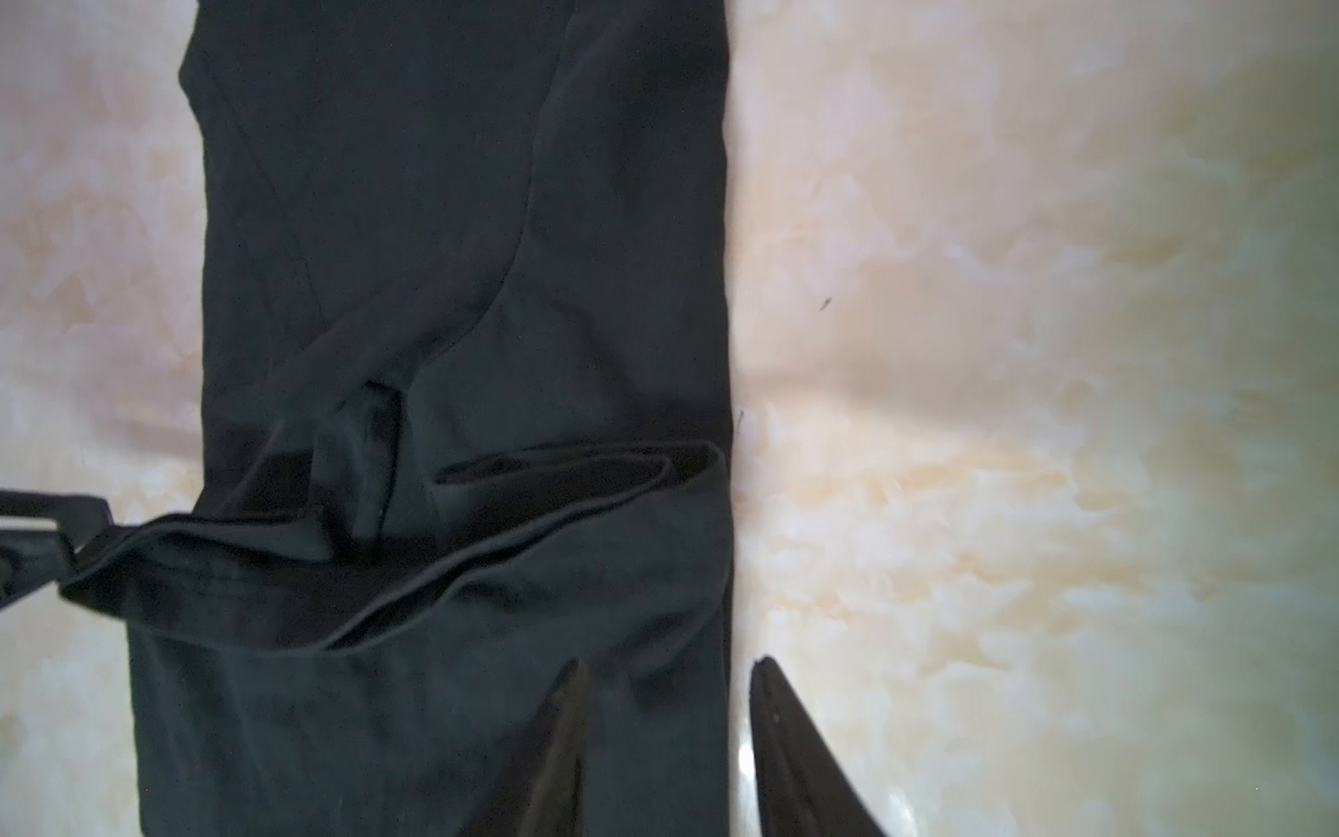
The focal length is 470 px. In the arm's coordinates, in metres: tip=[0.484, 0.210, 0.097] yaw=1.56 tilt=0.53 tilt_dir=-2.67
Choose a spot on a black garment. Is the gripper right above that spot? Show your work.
Black garment: at (457, 521)
Going straight down, the gripper lands at: (717, 569)
Offset right in the image ≈ -0.096 m
Offset up in the image ≈ 0.014 m
Image right, in the arm's axes = (cos(yaw), sin(yaw)) = (cos(1.56), sin(1.56)) = (0.011, 1.000)
Image up, in the arm's axes = (-sin(yaw), cos(yaw)) = (-1.000, 0.011)
Move = offset right × image right + offset up × image up = -0.096 × (0.011, 1.000) + 0.014 × (-1.000, 0.011) = (-0.015, -0.096) m
New position = tip + move = (0.484, 0.210) + (-0.015, -0.096) = (0.469, 0.114) m
Length of the move = √((-0.015)² + (-0.096)²) = 0.097 m
Lined up (within 0.02 m)? 0.097 ≥ 0.02, so no
